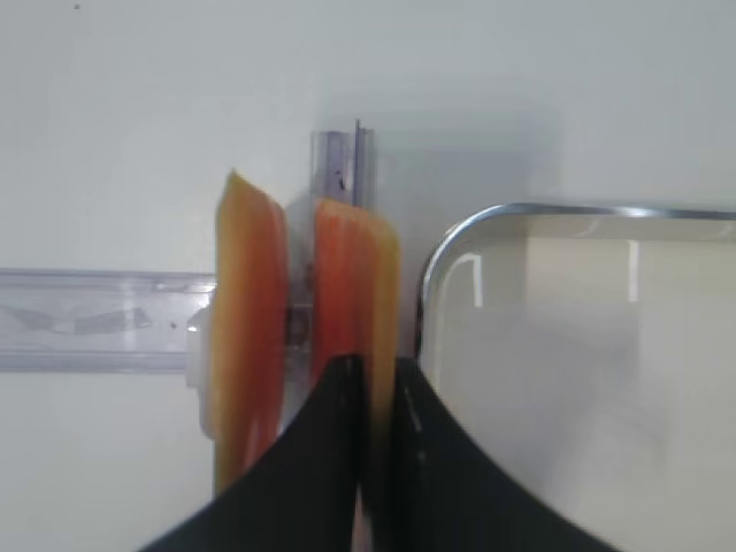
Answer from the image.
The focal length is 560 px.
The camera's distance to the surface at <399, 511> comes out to 9 centimeters.
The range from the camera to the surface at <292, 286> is 20 centimeters.
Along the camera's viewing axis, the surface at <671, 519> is 21 centimeters out.
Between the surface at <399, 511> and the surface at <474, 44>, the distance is 15 centimeters.
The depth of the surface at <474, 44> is 19 centimeters.
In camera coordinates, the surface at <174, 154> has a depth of 19 centimeters.
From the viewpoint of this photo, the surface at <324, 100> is 19 centimeters away.
